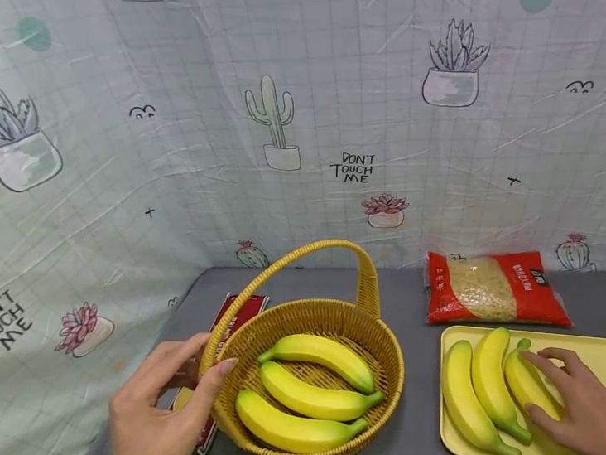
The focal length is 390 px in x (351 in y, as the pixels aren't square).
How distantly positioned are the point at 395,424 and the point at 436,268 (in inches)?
12.54

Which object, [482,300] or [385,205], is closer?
[482,300]

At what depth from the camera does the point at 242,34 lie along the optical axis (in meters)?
0.54

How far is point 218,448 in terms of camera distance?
1.724 ft

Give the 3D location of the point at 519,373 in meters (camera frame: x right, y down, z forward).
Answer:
(0.299, 0.225, 0.497)

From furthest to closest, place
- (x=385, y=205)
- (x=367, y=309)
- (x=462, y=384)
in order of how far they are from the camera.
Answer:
(x=385, y=205) → (x=367, y=309) → (x=462, y=384)

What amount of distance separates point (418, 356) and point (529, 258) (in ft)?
1.03

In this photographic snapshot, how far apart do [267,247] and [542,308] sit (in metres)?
0.52

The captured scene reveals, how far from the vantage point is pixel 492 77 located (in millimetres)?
510

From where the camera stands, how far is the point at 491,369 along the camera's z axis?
0.51 meters

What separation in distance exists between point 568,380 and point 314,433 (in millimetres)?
319

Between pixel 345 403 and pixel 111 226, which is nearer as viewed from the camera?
pixel 345 403

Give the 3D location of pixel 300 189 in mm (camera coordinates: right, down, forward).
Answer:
(-3, -72, 676)

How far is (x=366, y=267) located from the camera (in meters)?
0.51

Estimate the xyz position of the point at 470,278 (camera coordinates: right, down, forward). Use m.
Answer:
(0.299, 0.100, 0.655)

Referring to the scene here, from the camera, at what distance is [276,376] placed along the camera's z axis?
0.55 metres

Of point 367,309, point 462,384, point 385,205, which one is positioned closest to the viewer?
point 462,384

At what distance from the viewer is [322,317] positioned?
623 mm

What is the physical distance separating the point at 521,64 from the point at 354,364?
1.690 ft

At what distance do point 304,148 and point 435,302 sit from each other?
35.7cm

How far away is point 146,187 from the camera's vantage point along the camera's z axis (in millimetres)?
655

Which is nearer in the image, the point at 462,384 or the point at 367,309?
the point at 462,384

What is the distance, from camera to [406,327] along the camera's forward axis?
2.085 ft
